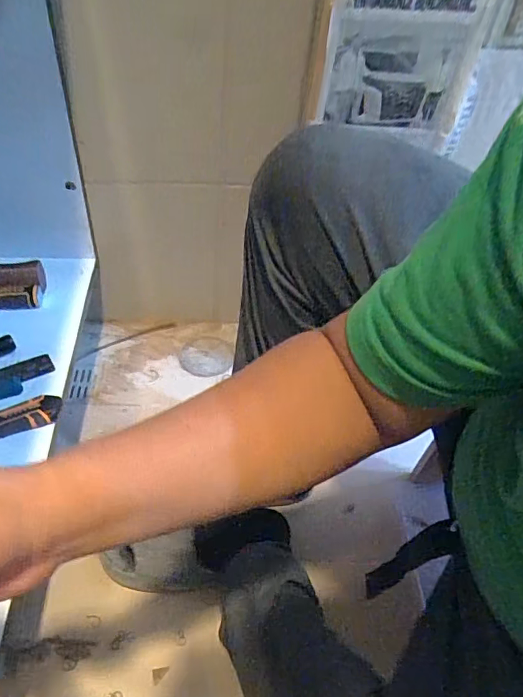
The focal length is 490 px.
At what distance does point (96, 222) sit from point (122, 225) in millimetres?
47

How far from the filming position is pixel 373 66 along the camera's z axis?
0.657 metres

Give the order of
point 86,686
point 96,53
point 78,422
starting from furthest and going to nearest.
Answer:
point 78,422
point 96,53
point 86,686

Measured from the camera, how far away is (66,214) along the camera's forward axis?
36.68 inches

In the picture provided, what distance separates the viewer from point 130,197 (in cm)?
88.1

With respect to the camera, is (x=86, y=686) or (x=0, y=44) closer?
(x=86, y=686)

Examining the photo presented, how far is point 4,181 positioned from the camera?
2.946ft

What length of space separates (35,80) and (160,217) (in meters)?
0.264

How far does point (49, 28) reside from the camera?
67.5 cm

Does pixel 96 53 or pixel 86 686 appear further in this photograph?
pixel 96 53

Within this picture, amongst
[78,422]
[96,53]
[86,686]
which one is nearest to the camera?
[86,686]

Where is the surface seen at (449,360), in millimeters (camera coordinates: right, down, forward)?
(93, 12, 270)

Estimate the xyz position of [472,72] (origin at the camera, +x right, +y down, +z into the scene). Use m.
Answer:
(0.221, -0.284, 0.660)

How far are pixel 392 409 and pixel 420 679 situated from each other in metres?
0.264

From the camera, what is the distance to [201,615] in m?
0.619

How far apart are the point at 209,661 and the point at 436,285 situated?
1.848 feet

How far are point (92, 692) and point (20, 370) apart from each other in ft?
1.538

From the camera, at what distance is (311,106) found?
2.355 feet

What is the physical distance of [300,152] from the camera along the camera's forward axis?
0.496 meters

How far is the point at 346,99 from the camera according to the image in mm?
679

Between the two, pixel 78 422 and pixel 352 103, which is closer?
pixel 352 103

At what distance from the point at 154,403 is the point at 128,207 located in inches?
13.61

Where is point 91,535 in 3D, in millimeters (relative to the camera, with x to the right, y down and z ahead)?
(-85, 94, 218)
